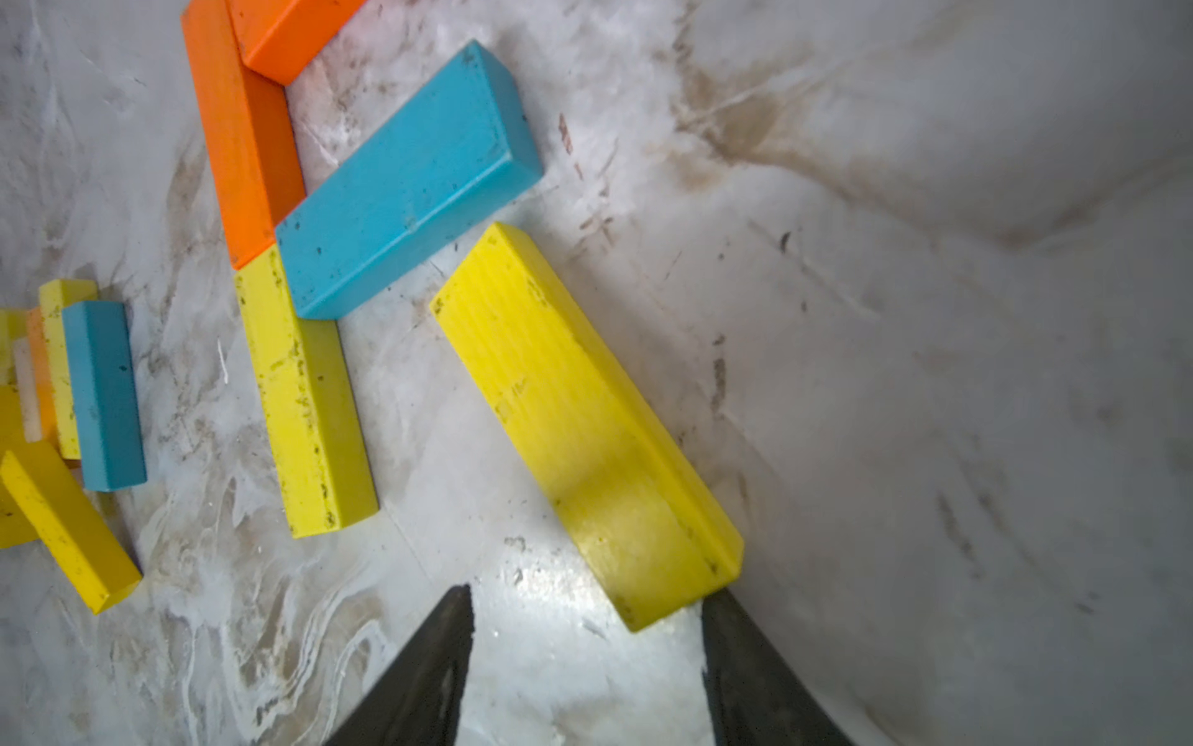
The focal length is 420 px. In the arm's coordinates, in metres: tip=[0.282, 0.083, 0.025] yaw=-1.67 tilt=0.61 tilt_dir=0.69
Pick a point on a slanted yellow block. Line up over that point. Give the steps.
Slanted yellow block: pixel (581, 419)
Where the gripper would land: (614, 579)
Offset right in the picture ≈ -0.002 m
Offset up in the picture ≈ 0.041 m
Picture right, in the arm's axes = (cos(yaw), sin(yaw)) = (cos(-1.67), sin(-1.67)) = (-0.099, -0.995)
Picture up, in the arm's axes = (-sin(yaw), cos(yaw)) = (0.995, -0.099)
Move = offset right × picture right + offset up × picture up = -0.002 × (-0.099, -0.995) + 0.041 × (0.995, -0.099) = (0.041, -0.002) m
Goal = tip + move = (0.282, 0.083) + (0.041, -0.002) = (0.323, 0.081) m
Distance to move = √(0.041² + (-0.002)²) = 0.041 m
Lined up to begin with (within 0.02 m)? 0.041 ≥ 0.02, so no
